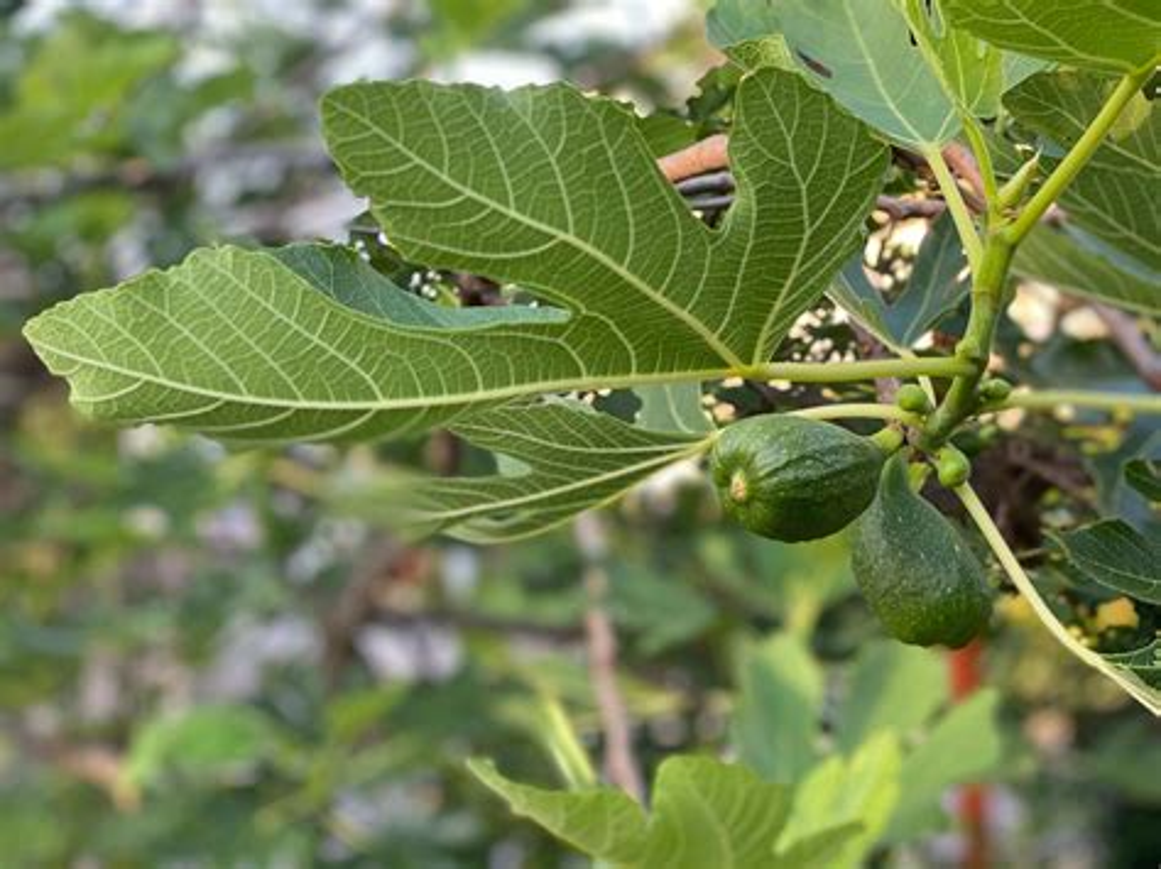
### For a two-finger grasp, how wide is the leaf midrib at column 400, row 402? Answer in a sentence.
Side to side, the width of the leaf midrib at column 400, row 402 is about 0.1 inches.

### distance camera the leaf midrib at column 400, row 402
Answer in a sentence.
From where the picture was taken, the leaf midrib at column 400, row 402 is about 24.1 inches away.

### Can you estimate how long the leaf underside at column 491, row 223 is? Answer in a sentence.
Judging from the image, the leaf underside at column 491, row 223 is about 7.4 inches long.

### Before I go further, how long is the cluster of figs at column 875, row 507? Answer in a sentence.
Judging from the image, the cluster of figs at column 875, row 507 is about 2.9 inches long.

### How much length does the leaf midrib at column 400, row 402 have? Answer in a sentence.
In real life, the leaf midrib at column 400, row 402 is about 6.3 inches long.

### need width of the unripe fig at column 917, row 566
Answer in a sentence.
In reality, the unripe fig at column 917, row 566 is 1.0 inches wide.

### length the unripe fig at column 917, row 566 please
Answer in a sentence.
The object referred to as the unripe fig at column 917, row 566 is roughly 1.7 inches long.

